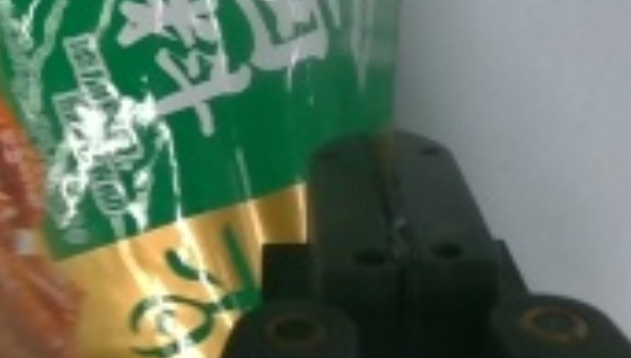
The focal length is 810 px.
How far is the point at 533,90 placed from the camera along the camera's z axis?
0.167 m

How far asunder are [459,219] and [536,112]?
0.266ft

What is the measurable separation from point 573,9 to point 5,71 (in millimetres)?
125

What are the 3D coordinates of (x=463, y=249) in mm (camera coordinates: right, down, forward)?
(16, 8, 88)

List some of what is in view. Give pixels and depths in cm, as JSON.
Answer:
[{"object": "packet", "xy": [130, 79], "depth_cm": 17.5}]

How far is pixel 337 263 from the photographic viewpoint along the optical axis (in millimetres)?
87

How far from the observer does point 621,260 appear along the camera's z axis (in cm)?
16.8

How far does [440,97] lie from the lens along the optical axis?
172mm

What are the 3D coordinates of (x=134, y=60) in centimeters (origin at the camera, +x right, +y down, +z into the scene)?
(-4.0, -2.6, 17.4)

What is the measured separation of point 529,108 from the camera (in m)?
0.168

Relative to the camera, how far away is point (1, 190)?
0.186 metres

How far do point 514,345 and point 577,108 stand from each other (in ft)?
0.339

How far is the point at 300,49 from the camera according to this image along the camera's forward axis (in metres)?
0.170

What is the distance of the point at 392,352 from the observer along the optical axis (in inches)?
3.42

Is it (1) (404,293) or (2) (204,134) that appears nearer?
(1) (404,293)

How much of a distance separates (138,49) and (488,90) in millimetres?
76
